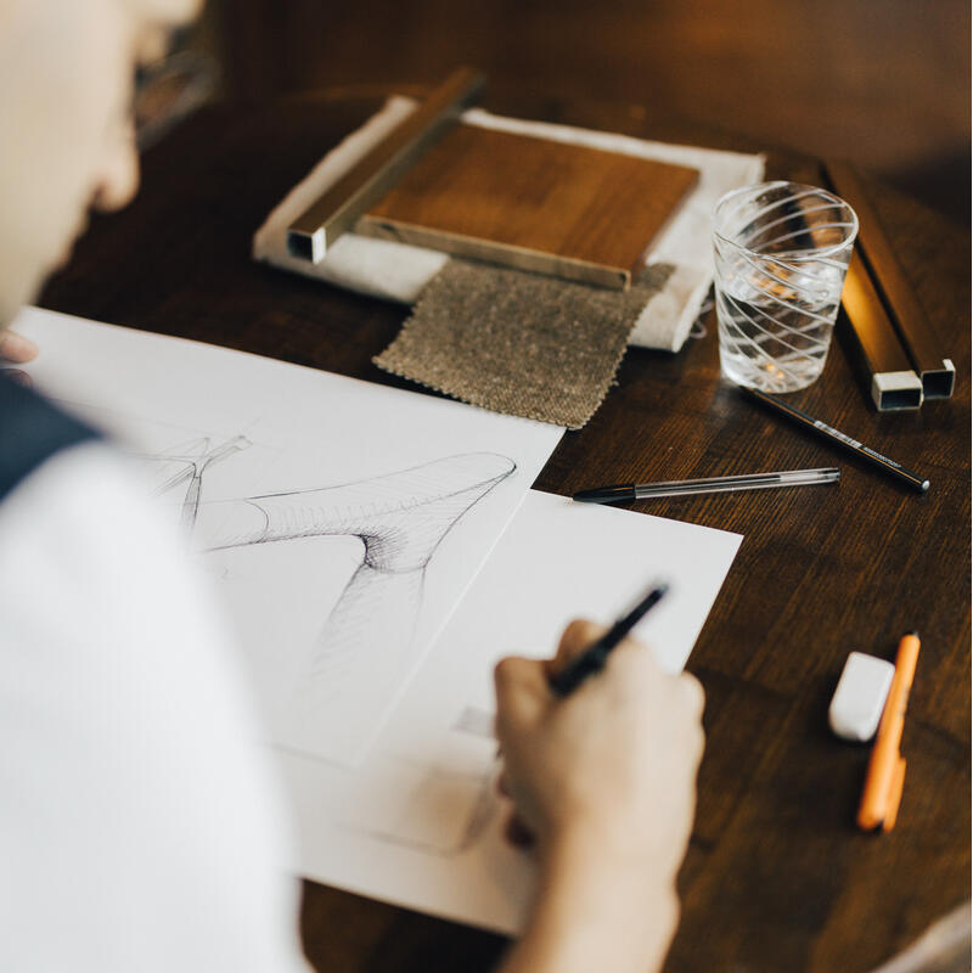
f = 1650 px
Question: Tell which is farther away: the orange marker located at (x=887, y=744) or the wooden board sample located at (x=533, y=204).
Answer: The wooden board sample, it's more distant.

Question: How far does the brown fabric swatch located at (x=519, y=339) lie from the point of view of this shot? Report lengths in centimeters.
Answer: Roughly 95.7 cm from the viewpoint.

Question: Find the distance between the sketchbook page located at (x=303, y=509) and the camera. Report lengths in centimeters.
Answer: 85.0 cm from the camera.

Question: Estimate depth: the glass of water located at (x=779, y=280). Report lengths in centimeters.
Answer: It's roughly 89.7 cm from the lens.

